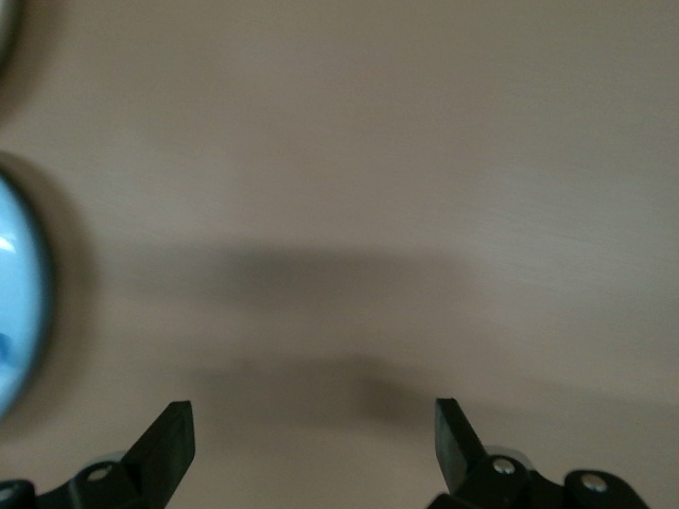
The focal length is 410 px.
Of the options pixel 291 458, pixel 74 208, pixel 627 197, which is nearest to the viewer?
pixel 627 197

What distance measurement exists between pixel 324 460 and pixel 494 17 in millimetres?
253

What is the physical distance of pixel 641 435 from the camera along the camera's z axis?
0.195 meters

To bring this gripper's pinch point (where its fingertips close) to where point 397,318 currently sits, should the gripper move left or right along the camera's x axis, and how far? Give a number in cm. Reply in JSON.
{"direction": "right", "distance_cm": 4.0}

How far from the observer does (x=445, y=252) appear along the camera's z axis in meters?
0.214

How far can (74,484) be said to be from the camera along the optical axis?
0.328 ft

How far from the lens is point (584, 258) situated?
7.91 inches

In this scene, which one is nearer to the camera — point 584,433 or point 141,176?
point 584,433

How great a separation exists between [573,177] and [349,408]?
0.544 feet

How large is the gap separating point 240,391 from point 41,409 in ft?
0.453

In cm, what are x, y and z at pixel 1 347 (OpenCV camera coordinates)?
(-21.4, 5.7, 25.5)

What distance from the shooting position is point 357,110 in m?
0.223

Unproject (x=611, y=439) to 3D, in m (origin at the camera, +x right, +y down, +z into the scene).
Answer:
(0.131, 0.089, 0.198)

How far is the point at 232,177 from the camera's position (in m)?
0.236

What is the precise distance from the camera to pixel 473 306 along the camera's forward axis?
21.1 cm

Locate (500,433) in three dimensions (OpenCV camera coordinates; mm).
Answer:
(81, 90, 208)

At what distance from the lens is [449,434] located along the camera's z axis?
12.7 centimetres

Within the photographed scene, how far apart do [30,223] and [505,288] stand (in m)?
0.275

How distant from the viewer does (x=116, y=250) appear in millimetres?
249

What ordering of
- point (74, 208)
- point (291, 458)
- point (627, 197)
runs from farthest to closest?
point (74, 208), point (291, 458), point (627, 197)

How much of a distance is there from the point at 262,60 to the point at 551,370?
228 mm

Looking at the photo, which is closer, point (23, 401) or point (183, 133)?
point (183, 133)

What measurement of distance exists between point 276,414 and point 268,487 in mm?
43

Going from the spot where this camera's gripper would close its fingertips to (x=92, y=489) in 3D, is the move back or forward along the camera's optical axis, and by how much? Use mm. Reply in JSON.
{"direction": "back", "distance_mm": 67}

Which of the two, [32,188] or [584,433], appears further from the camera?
[32,188]

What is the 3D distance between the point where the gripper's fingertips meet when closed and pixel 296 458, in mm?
85

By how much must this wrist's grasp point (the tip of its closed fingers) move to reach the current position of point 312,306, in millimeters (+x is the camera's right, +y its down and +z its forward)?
(-6, -32, 63)
